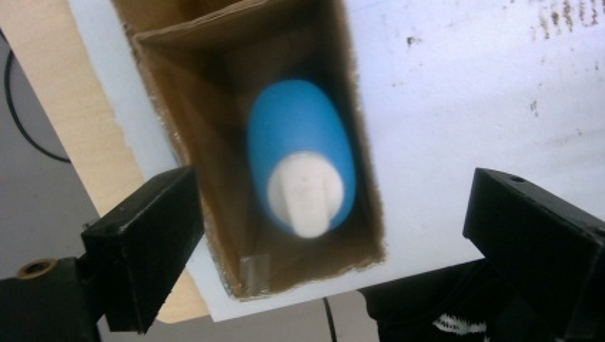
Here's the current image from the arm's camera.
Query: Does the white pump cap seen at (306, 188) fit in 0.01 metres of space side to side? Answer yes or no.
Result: no
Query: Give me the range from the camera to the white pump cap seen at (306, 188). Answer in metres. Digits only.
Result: 0.130
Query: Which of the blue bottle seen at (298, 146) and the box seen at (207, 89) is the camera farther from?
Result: box
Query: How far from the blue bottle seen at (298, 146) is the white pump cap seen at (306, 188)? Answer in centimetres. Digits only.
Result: 2.6
